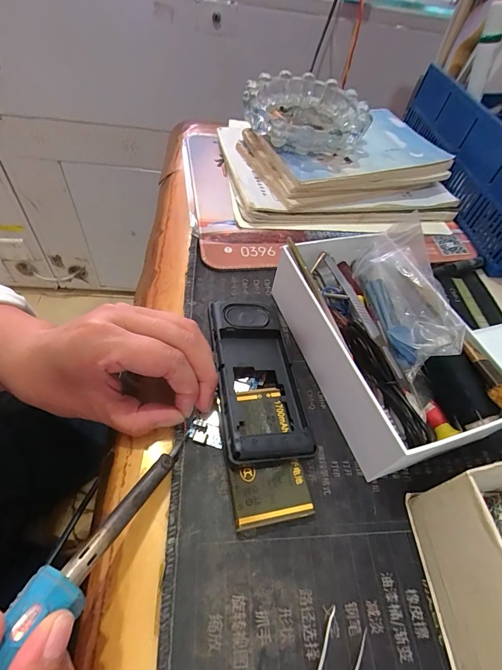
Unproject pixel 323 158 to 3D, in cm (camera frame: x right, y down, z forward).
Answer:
(7.7, -18.5, 35.9)

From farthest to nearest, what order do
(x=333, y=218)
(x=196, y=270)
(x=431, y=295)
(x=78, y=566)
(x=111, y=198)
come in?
(x=111, y=198) > (x=333, y=218) > (x=196, y=270) > (x=431, y=295) > (x=78, y=566)

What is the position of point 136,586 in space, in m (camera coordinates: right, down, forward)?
(-0.058, 0.127, 0.173)

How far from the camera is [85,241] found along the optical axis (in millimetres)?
1076

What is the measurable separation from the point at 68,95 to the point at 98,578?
0.971 metres

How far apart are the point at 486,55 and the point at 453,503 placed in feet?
1.569

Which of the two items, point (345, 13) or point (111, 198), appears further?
point (111, 198)

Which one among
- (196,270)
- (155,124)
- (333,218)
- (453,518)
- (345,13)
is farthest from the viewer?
(155,124)

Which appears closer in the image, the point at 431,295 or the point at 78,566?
the point at 78,566

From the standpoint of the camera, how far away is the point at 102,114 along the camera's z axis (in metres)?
0.818

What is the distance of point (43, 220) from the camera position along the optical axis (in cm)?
100.0

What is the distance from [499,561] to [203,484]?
14.7 cm

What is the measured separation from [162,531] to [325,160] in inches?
14.20

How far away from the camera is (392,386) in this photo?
0.706 feet

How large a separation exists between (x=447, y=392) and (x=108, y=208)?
103.0 centimetres

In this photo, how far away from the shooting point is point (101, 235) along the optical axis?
1062 millimetres

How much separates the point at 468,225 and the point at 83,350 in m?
0.415

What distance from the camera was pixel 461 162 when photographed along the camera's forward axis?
0.404 metres

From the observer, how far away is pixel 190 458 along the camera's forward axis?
0.212 metres

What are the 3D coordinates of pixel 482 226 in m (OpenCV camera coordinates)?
(0.252, -0.117, 0.371)

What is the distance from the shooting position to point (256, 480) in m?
0.196

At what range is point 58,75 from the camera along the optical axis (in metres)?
0.755

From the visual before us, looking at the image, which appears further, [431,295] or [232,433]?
[431,295]
